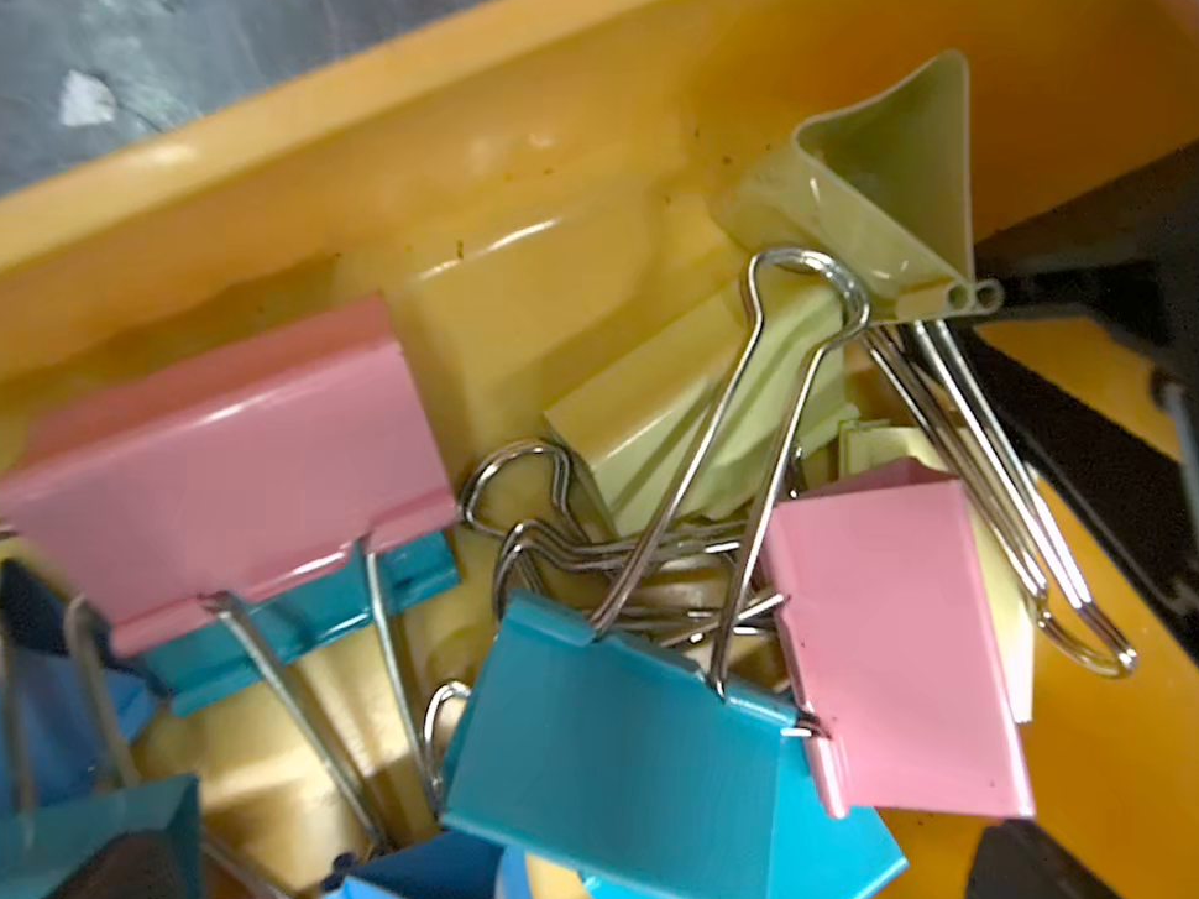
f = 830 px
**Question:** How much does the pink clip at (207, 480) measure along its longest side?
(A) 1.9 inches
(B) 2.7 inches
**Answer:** A

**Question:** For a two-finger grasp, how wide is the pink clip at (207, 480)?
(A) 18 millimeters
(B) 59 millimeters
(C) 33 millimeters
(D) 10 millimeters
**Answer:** C

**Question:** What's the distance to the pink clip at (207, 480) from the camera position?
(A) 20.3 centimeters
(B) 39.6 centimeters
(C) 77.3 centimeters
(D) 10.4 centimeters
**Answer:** D

